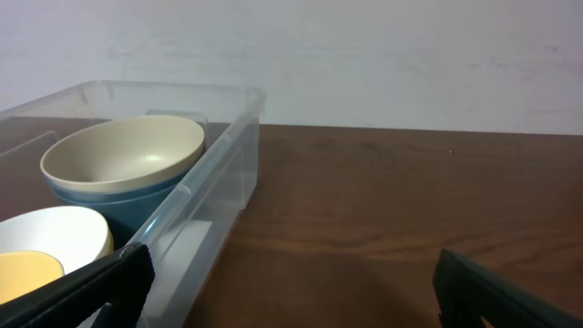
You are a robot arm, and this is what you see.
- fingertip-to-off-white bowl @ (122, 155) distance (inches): 14.0
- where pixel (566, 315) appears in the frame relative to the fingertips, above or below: below
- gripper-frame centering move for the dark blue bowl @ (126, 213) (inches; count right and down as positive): [-5.9, 3.3]
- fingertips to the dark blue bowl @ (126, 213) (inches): 9.1
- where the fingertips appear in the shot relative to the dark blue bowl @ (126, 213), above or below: below
